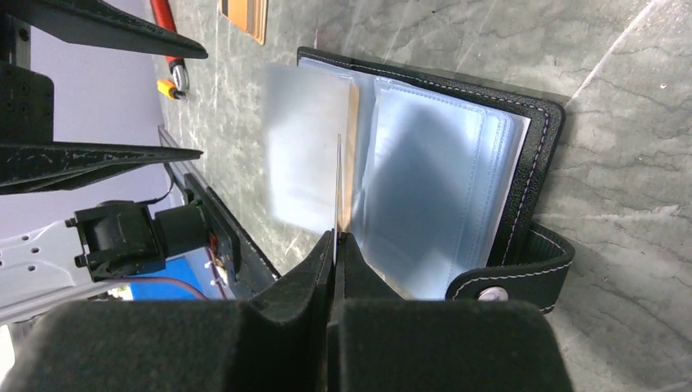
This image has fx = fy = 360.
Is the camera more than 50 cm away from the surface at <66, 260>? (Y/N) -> N
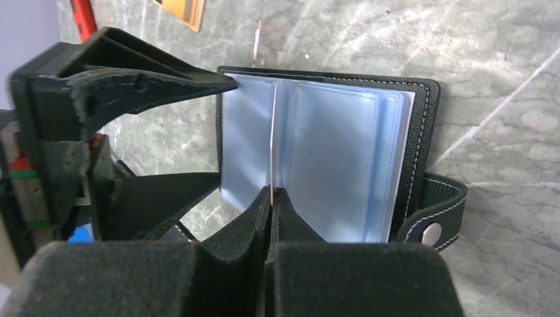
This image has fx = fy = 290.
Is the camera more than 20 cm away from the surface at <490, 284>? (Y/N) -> N
